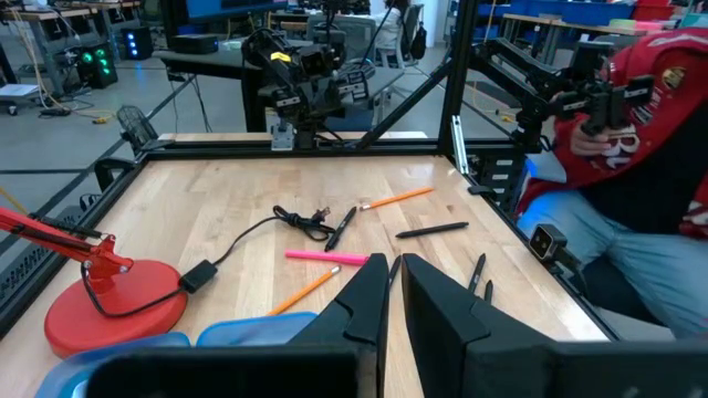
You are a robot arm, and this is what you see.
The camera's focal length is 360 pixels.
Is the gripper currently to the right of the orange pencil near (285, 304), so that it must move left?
yep
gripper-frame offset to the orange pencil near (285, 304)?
left by 10.6 cm; down by 23.7 cm; forward by 30.8 cm
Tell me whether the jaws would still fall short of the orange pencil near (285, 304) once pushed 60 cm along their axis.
nope
